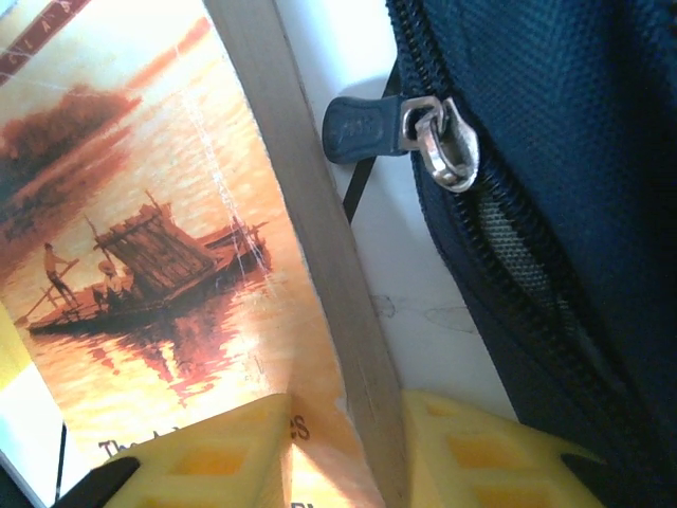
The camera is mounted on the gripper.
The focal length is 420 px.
- which one closer to camera, point column 111, row 374 or point column 379, row 365?
- point column 379, row 365
- Where along the depth axis is point column 319, row 452, counting from the camera?
- 0.087 meters
- So is point column 391, row 111 further from the camera than 0.04 meters, would you say?
- yep
- How far does point column 302, row 125 lie from the point of view of this shot?
- 0.088 meters
- What's the distance from my viewpoint to point column 379, row 334?
- 0.096 meters
- Depth to point column 617, row 412, please.
- 0.064 meters
